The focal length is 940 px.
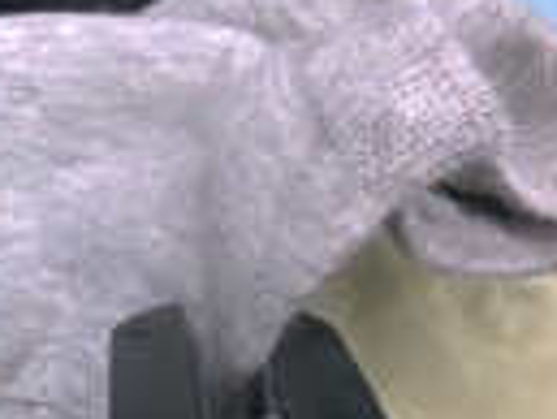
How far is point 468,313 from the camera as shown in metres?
0.180

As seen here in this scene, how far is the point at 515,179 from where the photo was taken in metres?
0.110

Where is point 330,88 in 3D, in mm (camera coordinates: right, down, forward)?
(5, -12, 103)

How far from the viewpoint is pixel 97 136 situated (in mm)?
121

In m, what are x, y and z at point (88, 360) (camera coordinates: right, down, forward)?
(-0.025, 0.020, 0.121)

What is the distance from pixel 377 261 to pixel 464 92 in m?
0.083

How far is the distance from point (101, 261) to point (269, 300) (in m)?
0.030

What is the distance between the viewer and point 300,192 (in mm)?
99

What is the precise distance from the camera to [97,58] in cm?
11.9

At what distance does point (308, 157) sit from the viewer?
0.100m

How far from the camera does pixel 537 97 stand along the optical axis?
11.3cm

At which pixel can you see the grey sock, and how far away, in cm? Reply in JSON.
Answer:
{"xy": [235, 153], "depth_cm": 10.7}

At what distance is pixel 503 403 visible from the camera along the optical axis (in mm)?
178

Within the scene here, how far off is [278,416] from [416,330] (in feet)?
0.318
